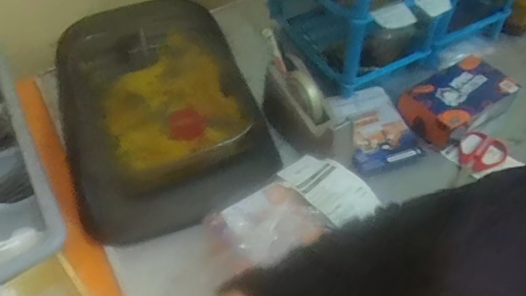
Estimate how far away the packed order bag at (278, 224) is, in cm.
53.7
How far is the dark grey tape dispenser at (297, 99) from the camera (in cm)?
69.4
